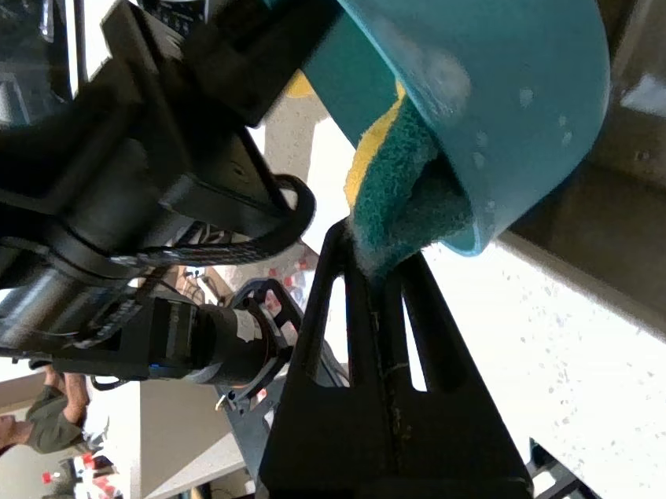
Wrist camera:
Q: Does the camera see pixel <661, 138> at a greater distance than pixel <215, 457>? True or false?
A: False
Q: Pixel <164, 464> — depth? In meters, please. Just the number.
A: 1.593
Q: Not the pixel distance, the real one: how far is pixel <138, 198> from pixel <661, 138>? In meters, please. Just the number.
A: 0.403
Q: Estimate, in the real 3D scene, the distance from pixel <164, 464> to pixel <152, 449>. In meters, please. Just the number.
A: 0.094
